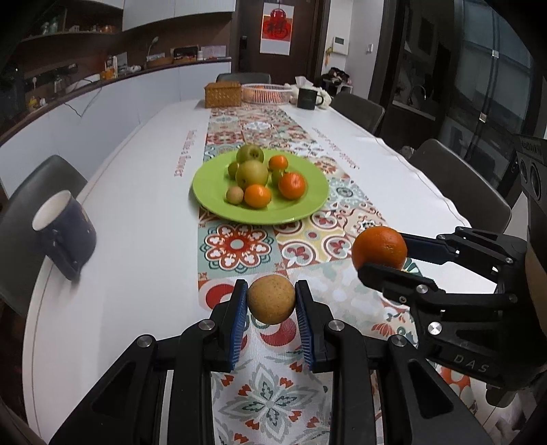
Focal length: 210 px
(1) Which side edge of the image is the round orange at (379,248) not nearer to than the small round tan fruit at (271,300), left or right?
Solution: left
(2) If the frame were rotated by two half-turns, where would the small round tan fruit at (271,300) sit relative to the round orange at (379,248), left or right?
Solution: left
